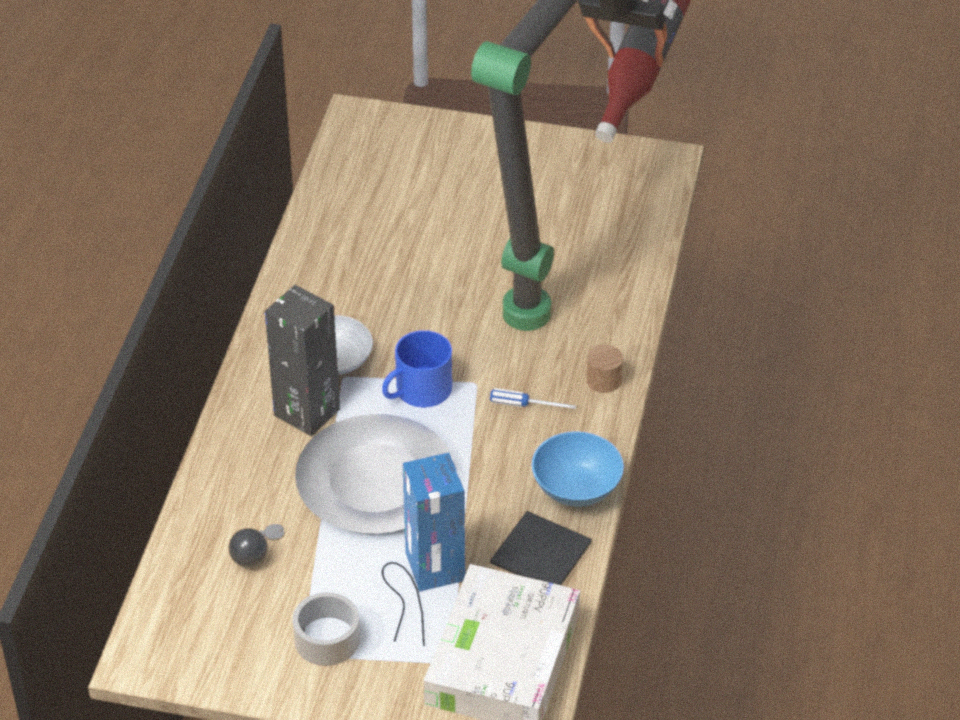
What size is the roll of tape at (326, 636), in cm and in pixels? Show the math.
Real span ≈ 10.3 cm
Edges: (326, 592), (326, 665)
Span in the image = 665 - 592 = 73 px
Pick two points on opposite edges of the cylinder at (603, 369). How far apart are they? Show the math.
Real span ≈ 7.3 cm
Edges: (603, 392), (605, 344)
Span in the image = √((605 - 603)² + (392 - 344)²) = 48 px
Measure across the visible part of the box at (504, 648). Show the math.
Real span ≈ 16.6 cm
Edges: (445, 627), (560, 668)
Span in the image = √((560 - 445)² + (668 - 627)²) = 122 px
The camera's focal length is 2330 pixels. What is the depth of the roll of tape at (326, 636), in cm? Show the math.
Distance from the camera = focal length · real span / span in the image = 2330 · 10.3 / 73 = 328.8 cm
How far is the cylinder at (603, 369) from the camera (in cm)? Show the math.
Distance from the camera = focal length · real span / span in the image = 2330 · 7.3 / 48 = 354.4 cm
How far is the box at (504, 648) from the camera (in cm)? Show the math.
Distance from the camera = focal length · real span / span in the image = 2330 · 16.6 / 122 = 317.0 cm
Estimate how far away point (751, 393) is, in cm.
462.4
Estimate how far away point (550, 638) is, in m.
3.160
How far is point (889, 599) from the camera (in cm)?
425.9
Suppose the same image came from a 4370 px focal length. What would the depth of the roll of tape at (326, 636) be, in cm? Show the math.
Distance from the camera = focal length · real span / span in the image = 4370 · 10.3 / 73 = 616.6 cm
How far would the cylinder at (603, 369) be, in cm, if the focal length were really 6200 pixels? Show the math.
Distance from the camera = focal length · real span / span in the image = 6200 · 7.3 / 48 = 942.9 cm
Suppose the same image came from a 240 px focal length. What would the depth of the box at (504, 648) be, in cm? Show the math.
Distance from the camera = focal length · real span / span in the image = 240 · 16.6 / 122 = 32.7 cm
